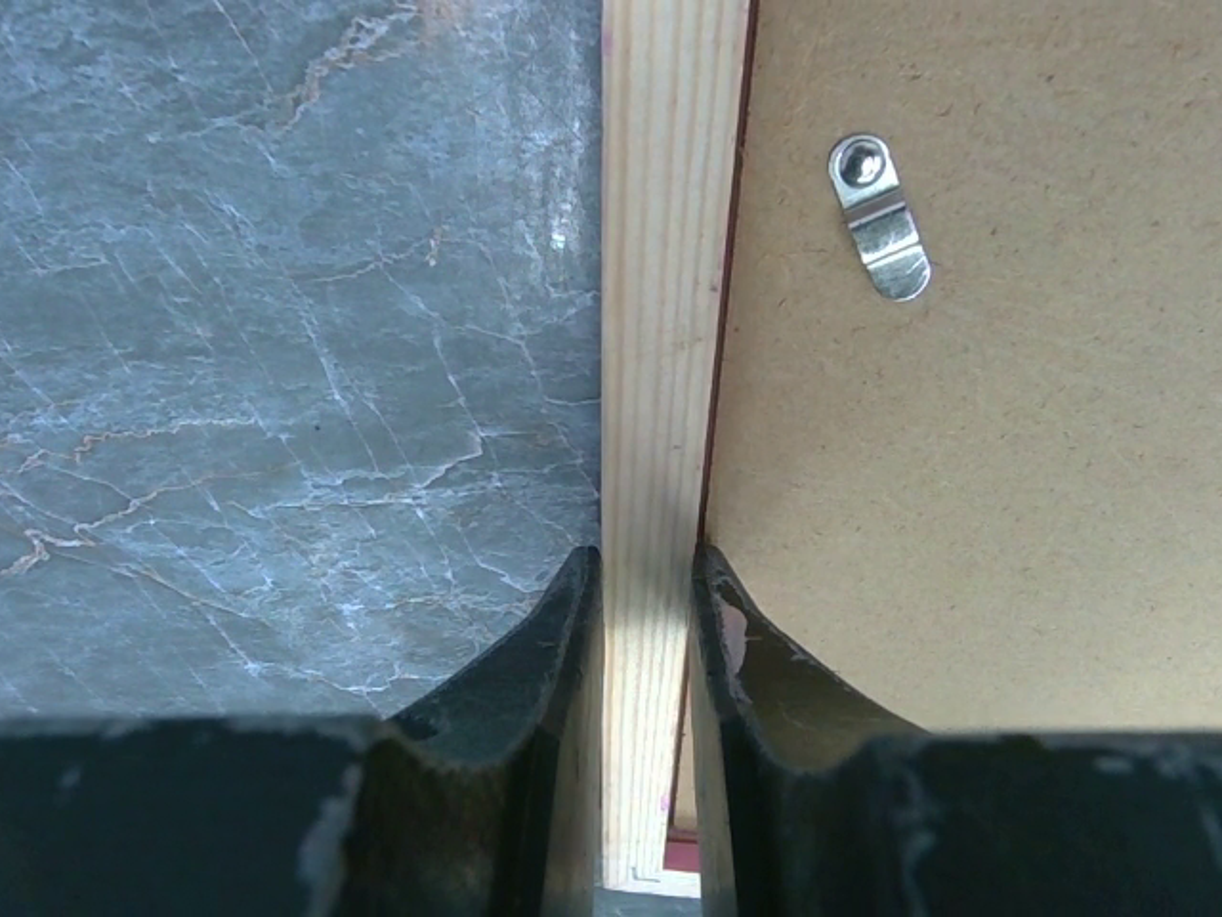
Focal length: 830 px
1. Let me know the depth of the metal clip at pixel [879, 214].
11.7 centimeters
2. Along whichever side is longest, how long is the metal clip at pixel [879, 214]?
2.6 centimeters
